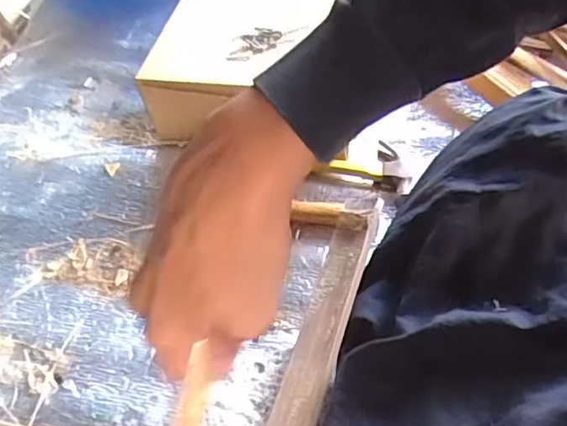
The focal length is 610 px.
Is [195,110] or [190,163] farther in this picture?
[195,110]

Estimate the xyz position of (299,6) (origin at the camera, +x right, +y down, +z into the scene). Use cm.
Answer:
(2.2, -27.8, 82.3)

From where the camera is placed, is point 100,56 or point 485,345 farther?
point 100,56

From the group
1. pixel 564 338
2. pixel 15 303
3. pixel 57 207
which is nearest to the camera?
pixel 564 338

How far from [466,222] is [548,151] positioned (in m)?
0.08

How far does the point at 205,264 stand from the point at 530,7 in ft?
0.64

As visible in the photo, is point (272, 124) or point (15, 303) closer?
point (272, 124)

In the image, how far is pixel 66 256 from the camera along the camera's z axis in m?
0.70

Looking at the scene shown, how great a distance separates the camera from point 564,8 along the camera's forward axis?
11.79 inches

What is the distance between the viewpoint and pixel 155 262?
1.029 feet

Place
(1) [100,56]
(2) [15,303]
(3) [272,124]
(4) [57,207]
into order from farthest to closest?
(1) [100,56], (4) [57,207], (2) [15,303], (3) [272,124]

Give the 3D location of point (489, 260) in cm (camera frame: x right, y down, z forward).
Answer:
(15.7, 3.6, 45.7)

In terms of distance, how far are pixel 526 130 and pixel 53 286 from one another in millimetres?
513

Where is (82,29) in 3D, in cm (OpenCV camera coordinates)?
(-30.3, -27.6, 93.7)

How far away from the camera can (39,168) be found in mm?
785

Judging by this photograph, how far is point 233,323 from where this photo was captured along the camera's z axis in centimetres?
30.1

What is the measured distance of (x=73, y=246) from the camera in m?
0.71

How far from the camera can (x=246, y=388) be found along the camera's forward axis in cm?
48.4

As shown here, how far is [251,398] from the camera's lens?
0.48 m

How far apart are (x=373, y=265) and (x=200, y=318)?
25.2 centimetres

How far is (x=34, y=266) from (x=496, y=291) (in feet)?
1.67

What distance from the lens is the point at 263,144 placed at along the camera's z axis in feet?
0.92

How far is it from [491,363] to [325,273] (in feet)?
0.54
